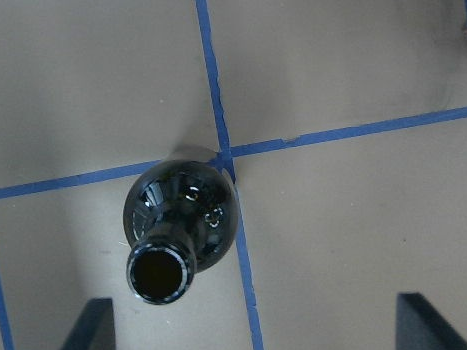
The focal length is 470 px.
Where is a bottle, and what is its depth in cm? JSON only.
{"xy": [180, 206], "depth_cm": 26.2}
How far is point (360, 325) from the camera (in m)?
0.45
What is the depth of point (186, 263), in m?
0.19
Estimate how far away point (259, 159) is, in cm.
44.0
